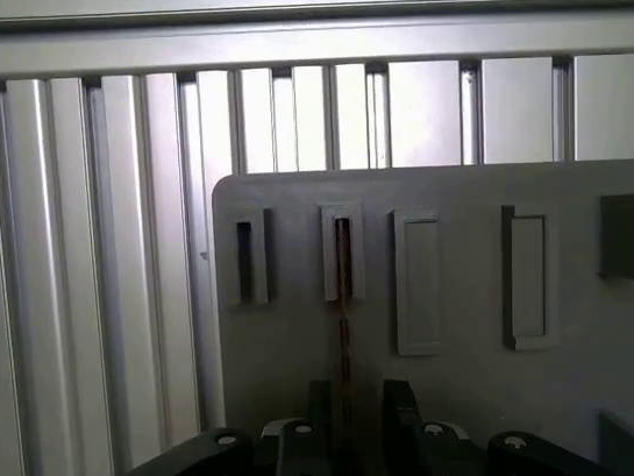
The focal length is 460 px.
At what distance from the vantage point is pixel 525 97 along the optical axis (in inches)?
7.66

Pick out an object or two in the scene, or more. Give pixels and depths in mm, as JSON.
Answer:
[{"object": "grey fixture plate", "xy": [458, 276], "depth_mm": 189}]

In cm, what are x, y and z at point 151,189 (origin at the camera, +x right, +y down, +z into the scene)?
(-7.0, -2.1, 19.7)

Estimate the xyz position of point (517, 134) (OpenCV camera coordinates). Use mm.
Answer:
(85, -44, 195)

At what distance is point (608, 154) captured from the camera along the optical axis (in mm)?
195

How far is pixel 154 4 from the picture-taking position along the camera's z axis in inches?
7.54

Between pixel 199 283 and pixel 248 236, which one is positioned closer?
pixel 248 236

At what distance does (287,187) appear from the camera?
7.34 inches

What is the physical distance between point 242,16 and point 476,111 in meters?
0.106

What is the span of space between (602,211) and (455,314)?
0.074m

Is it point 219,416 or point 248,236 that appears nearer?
point 248,236

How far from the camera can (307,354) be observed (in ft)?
0.624

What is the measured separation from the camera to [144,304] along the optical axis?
0.198 m

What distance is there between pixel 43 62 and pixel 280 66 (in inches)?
3.89

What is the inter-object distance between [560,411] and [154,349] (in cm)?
17.8

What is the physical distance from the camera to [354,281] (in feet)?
0.591

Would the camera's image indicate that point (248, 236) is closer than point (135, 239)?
Yes

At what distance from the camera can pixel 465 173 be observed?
0.187 m
